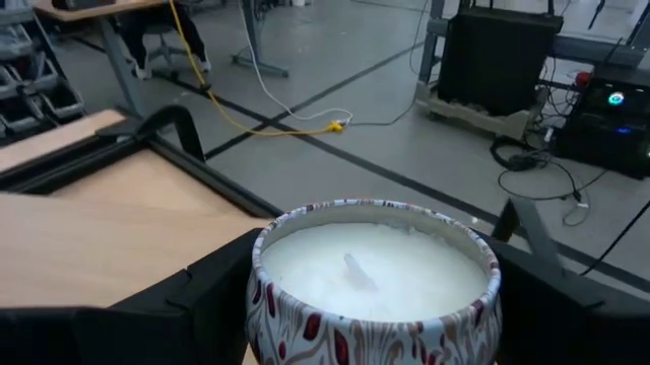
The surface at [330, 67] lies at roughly 3.04m from the camera.
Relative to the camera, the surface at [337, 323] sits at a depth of 0.06m.
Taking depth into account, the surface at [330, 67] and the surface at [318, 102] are 0.69m apart.
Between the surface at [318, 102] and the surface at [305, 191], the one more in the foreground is the surface at [305, 191].
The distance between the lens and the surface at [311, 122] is 2.32m.
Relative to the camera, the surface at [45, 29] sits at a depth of 1.58m.
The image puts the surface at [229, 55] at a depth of 3.32m.
